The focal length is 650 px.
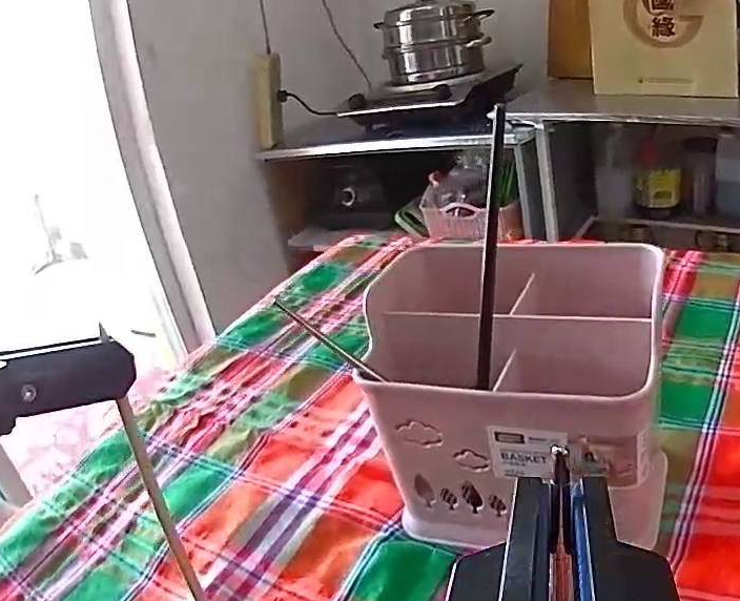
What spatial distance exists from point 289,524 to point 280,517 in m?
0.011

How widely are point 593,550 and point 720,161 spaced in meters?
1.486

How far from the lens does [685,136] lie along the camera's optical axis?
135.6 cm

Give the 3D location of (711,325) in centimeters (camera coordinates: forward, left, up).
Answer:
(46.6, -27.0, -1.8)

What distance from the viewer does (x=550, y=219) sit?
1.315 m

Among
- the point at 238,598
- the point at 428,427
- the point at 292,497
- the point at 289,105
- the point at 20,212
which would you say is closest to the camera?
the point at 428,427

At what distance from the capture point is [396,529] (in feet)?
1.208

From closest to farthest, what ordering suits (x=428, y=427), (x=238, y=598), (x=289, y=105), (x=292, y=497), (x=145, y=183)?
(x=428, y=427)
(x=238, y=598)
(x=292, y=497)
(x=145, y=183)
(x=289, y=105)

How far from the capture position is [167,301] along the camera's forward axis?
1580 millimetres

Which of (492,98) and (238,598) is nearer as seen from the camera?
(238,598)

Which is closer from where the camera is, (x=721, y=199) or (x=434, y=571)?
(x=434, y=571)

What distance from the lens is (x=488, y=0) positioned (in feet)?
5.253

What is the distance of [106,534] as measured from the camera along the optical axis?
0.429 metres

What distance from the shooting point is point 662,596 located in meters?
0.074

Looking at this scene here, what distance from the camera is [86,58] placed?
133.3cm

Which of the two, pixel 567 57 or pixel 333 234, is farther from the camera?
pixel 333 234

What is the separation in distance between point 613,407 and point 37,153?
162.07 inches

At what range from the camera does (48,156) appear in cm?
347.6

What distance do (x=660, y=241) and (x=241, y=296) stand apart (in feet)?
3.586

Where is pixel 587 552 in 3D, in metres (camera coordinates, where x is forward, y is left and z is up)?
(0.087, -0.031, -0.038)

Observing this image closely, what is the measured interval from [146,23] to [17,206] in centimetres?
296.4

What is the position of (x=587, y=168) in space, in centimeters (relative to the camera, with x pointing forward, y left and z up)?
(145.3, -50.3, 31.9)

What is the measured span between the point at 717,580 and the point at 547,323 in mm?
158
